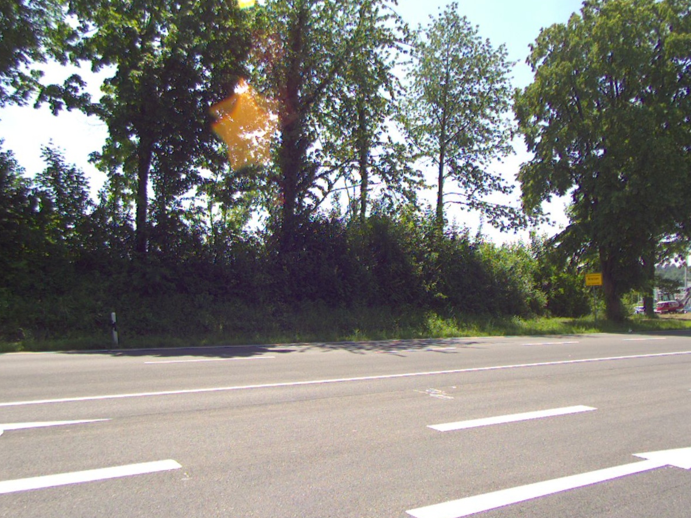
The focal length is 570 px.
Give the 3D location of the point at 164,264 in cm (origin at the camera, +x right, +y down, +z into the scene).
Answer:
(-651, 16, 2005)

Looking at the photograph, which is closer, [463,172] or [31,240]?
[31,240]

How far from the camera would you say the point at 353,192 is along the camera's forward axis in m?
27.2

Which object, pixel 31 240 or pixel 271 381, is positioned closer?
pixel 271 381

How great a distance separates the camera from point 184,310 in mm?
19522

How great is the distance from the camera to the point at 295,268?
23790 millimetres

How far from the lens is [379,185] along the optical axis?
81.7 feet

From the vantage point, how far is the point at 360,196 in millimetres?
27015

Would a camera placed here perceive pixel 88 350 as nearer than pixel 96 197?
Yes

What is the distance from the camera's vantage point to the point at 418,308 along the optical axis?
27.3 m

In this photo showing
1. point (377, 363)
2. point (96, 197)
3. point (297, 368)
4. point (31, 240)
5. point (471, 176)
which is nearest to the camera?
point (297, 368)

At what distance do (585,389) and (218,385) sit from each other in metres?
5.66

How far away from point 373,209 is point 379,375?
1908 cm

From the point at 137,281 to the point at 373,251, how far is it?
11.8 metres

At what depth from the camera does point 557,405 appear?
788 cm

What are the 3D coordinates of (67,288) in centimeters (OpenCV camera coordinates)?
(-897, 89, 1764)

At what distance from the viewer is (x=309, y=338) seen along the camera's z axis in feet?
59.0

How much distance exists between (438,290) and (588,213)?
14.4 m

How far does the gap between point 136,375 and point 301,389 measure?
2.62 metres

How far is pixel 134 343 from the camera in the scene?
583 inches

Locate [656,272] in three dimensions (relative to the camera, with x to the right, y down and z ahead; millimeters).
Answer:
(25625, 1197, 50697)

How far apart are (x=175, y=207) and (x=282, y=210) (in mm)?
5507

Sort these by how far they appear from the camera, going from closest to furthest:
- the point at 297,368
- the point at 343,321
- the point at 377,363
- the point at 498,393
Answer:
1. the point at 498,393
2. the point at 297,368
3. the point at 377,363
4. the point at 343,321
